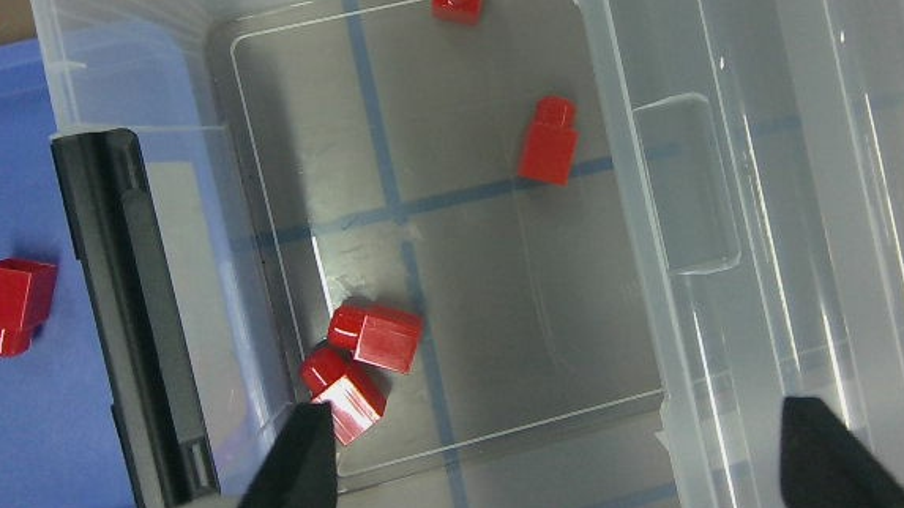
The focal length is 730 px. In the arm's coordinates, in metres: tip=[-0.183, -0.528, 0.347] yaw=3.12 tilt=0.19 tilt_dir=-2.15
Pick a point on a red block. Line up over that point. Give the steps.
Red block: pixel (382, 335)
Going straight down, the gripper lands at: (470, 261)
Error right in the image ≈ -0.057 m
Error up in the image ≈ -0.040 m
Image right, in the arm's axes = (cos(yaw), sin(yaw)) = (cos(3.12), sin(3.12)) = (-1.000, 0.022)
Image up, in the arm's axes = (-sin(yaw), cos(yaw)) = (-0.022, -1.000)
Move = error right × image right + error up × image up = -0.057 × (-1.000, 0.022) + (-0.040) × (-0.022, -1.000) = (0.058, 0.039) m
Goal = tip + move = (-0.183, -0.528) + (0.058, 0.039) = (-0.125, -0.489) m
Length of the move = √(0.058² + 0.039²) = 0.070 m
Lined up to begin with (within 0.02 m)? 0.070 ≥ 0.02, so no
